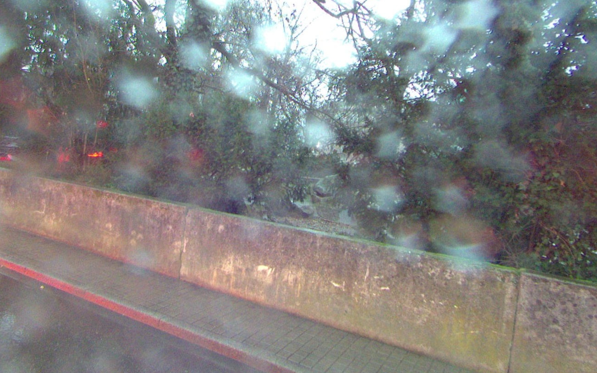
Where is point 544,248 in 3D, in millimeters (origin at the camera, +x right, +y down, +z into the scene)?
(2761, 666, 5452)

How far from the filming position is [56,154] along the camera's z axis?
788 cm

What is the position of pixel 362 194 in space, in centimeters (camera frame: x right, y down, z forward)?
(81, 10, 591)

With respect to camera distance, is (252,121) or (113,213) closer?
(113,213)

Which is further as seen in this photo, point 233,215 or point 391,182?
point 233,215

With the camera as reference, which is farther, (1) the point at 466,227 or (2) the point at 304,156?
(2) the point at 304,156

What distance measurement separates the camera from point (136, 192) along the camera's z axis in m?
6.90

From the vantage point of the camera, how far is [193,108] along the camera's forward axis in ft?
20.5

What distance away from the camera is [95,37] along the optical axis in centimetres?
887

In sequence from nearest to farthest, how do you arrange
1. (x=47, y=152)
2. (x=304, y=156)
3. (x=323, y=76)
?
(x=304, y=156)
(x=47, y=152)
(x=323, y=76)

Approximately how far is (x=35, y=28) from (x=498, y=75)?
7717mm

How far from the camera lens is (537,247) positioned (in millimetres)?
5190

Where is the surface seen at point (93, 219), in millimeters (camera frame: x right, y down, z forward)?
(-2655, 416, 5659)

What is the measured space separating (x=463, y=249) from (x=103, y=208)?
14.8 feet

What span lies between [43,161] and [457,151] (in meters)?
7.37

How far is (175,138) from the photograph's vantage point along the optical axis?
636cm

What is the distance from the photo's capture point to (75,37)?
863 cm

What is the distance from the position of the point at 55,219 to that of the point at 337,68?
14.2ft

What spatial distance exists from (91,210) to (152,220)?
3.43ft

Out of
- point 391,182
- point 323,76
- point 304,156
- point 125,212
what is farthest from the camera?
point 323,76

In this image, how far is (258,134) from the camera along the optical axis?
6015mm

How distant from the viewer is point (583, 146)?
5.56m

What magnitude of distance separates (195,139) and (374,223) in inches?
104
